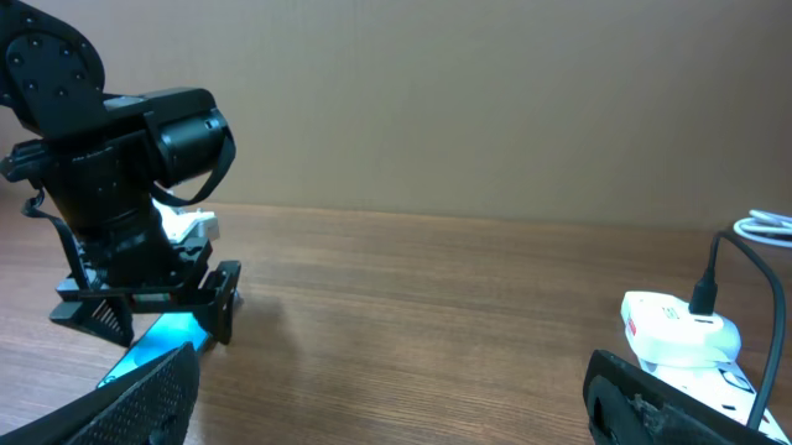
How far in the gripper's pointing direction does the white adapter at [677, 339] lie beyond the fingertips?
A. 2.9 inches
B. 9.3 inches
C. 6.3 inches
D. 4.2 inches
C.

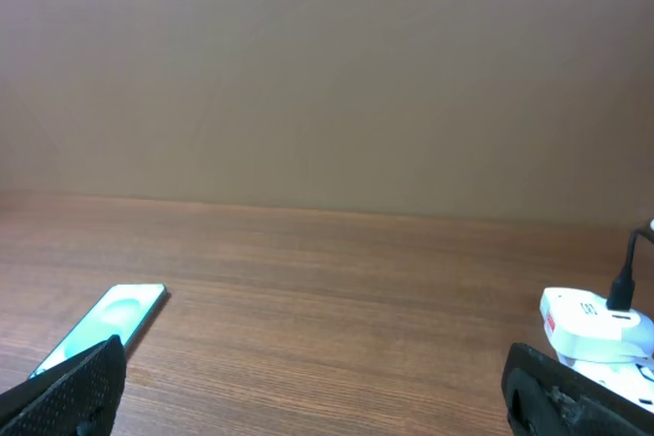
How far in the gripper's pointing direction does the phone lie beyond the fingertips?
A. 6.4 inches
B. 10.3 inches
B.

